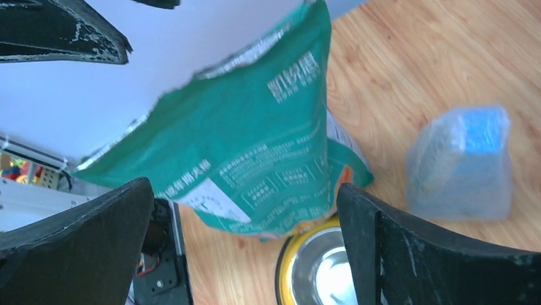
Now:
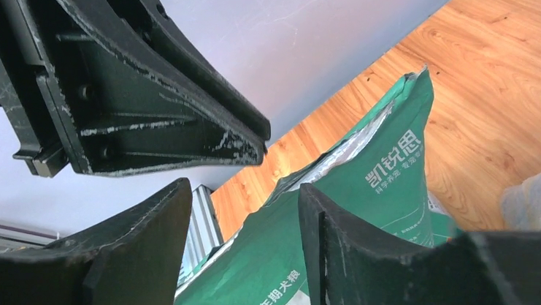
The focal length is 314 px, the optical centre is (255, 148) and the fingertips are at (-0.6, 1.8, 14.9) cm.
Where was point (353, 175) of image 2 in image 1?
[257, 80]
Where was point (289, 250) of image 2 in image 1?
[203, 142]
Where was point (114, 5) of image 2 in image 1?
out of view
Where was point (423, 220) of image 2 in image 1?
[315, 136]
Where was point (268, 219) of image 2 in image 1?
[180, 106]
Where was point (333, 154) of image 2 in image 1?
[239, 57]
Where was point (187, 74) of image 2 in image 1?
out of view
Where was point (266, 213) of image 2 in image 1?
[176, 98]
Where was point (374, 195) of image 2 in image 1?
[275, 104]
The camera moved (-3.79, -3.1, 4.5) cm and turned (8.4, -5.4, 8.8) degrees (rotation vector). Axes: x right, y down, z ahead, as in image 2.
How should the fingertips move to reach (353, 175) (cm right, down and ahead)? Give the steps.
In image 1: (257, 80)
Lens distortion: small
With the camera's turn undone = (257, 80) rotated by (-8.4, 5.4, -8.8) degrees = (280, 125)
Parallax in x = 280 - 353 = -73 px
Pixels from centre = 280 - 255 = 25 px
Depth = (focal length * move right - pixels from centre * move ahead) / parallax = (314 * (-3.79) - 25 * 4.5) / (-73) = (-1190.06 - 112.5) / (-73) = -1302.56 / (-73) = 17.8 cm
Right of the camera = (x - centre x) * depth / focal length = (353 - 255) * 17.8 / 314 = 5.6 cm
Down from the camera = (y - centre y) * depth / focal length = (175 - 148) * 17.8 / 314 = 1.5 cm
Offset = (right, down, depth) - fingertips = (5.6, 1.5, 17.8) - (-0.6, 1.8, 14.9) = (6.2, -0.3, 2.9) cm
Is that point where the fingertips would close? no
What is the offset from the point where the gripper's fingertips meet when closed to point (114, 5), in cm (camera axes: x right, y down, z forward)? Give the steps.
In image 1: out of view, so can't triangulate
Depth by eye ≈ 13.7 cm
Right of the camera = (x - centre x) * depth / focal length = (114 - 255) * 13.7 / 314 = -6.2 cm
Down from the camera = (y - centre y) * depth / focal length = (5 - 148) * 13.7 / 314 = -6.2 cm
Offset = (right, down, depth) - fingertips = (-6.2, -6.2, 13.7) - (-0.6, 1.8, 14.9) = (-5.6, -8.0, -1.2) cm
Is that point where the fingertips would close? no
